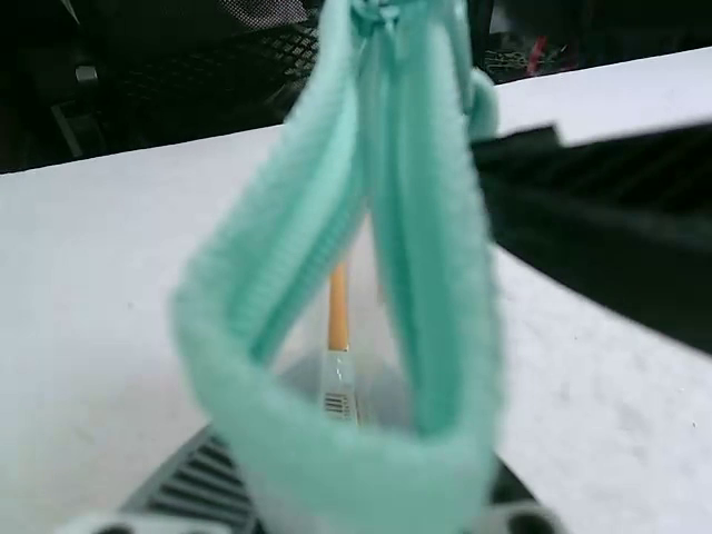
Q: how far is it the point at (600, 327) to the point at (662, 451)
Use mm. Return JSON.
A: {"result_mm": 80}
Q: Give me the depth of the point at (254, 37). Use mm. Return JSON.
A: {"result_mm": 664}
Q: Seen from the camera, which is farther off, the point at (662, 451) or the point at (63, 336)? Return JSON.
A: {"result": "point at (63, 336)"}
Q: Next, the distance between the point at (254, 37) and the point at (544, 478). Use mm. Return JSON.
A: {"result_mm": 626}
